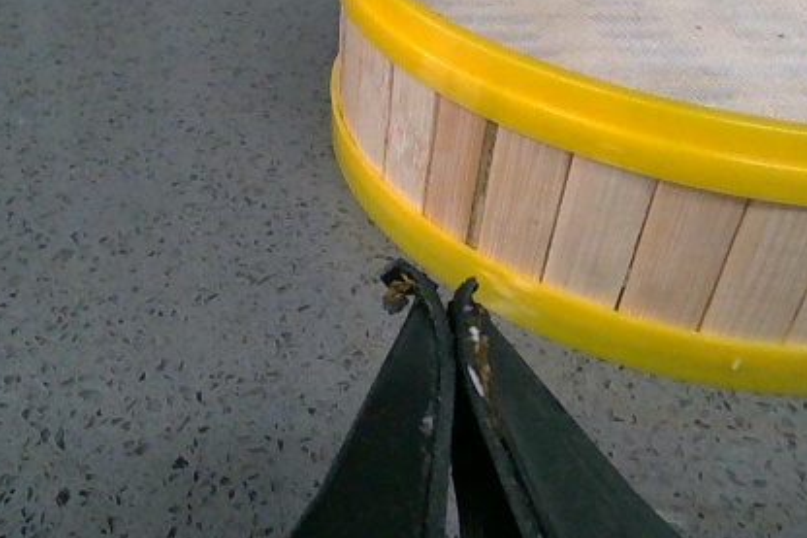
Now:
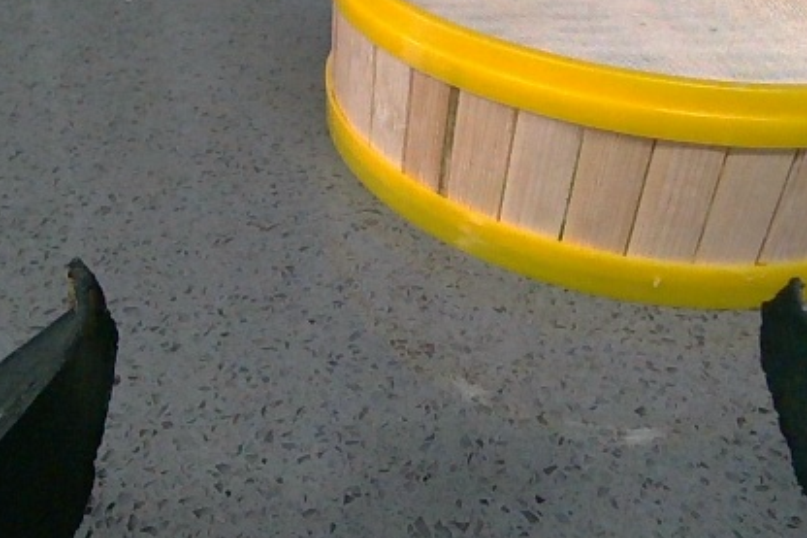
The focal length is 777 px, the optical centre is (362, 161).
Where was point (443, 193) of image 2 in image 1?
[472, 244]
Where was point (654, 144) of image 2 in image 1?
[748, 205]
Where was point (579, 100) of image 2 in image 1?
[654, 147]
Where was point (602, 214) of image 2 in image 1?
[673, 283]
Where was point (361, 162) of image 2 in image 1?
[373, 197]
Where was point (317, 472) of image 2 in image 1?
out of view
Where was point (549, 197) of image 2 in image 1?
[607, 259]
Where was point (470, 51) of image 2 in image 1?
[514, 79]
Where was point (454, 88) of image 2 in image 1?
[491, 123]
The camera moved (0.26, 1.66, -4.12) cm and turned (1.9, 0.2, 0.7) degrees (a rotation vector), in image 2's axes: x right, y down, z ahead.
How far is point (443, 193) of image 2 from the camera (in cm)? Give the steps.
In image 1: (472, 244)
Lens distortion: small
With the camera's turn undone = (472, 244) rotated by (-1.9, -0.2, -0.7) degrees = (471, 269)
Shift in y = 269 − 193 = 76 px
Pixels from centre = 269 − 161 = 108 px
Depth = (focal length × move down − pixels from centre × move ahead) / shift = (777 × 1.66 − 108 × (-4.12)) / 76 = (1289.82 − (-444.96)) / 76 = 1734.78 / 76 = 22.8 cm
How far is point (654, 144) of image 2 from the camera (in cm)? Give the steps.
In image 1: (748, 205)
Lens distortion: small
With the camera's turn undone = (748, 205) rotated by (-1.9, -0.2, -0.7) degrees = (746, 226)
Shift in x = 746 − 654 = 92 px
Pixels from centre = 746 − 362 = 384 px
Depth = (focal length × move right − pixels from centre × move ahead) / shift = (777 × 0.26 − 384 × (-4.12)) / 92 = (202.02 − (-1582.08)) / 92 = 1784.1 / 92 = 19.4 cm
